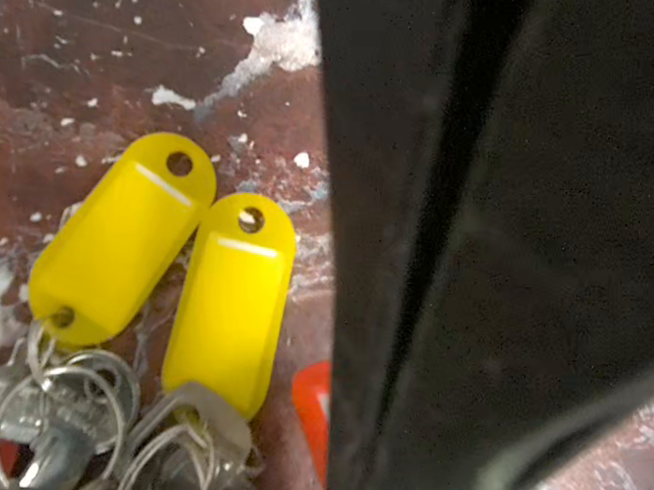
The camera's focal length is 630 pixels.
Does the yellow key tag at (94, 275) come after or before the image centre in a right-to-left scan? after
Which way must the camera pan, right or left, for the yellow key tag at (94, 275) to arrive at the middle of the frame? left
